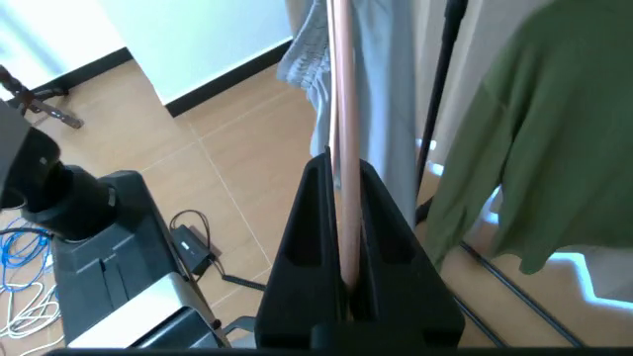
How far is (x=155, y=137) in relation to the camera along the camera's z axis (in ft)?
5.55

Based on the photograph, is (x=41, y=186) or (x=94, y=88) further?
(x=94, y=88)

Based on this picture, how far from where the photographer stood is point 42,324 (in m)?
1.21

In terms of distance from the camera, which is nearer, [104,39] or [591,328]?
[591,328]

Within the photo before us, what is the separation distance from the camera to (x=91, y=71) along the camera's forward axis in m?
2.12

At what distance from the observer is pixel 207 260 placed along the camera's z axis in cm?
121.2

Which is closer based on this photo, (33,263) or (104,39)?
(33,263)

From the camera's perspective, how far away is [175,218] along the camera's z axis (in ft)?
4.59

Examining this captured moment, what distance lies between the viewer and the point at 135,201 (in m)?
0.46

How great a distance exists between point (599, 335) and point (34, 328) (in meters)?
1.87

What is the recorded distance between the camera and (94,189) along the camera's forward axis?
411 millimetres

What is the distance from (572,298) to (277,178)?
107.5 cm

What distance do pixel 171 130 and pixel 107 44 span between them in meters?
0.94

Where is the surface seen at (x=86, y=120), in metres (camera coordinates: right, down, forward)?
(-1.348, -0.335, 1.901)

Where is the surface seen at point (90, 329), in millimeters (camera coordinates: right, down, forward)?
(-247, 170, 353)

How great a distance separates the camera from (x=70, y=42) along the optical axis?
1971mm

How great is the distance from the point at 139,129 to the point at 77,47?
80.9 centimetres

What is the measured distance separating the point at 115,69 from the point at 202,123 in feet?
3.15

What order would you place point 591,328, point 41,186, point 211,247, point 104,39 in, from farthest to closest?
point 104,39
point 211,247
point 591,328
point 41,186

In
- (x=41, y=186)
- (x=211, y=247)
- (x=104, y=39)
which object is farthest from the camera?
(x=104, y=39)

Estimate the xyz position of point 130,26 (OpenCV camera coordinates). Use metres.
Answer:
(-0.798, -0.655, 1.393)

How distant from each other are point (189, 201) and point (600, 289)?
147.7 cm

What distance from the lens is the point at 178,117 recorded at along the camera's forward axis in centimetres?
173.7
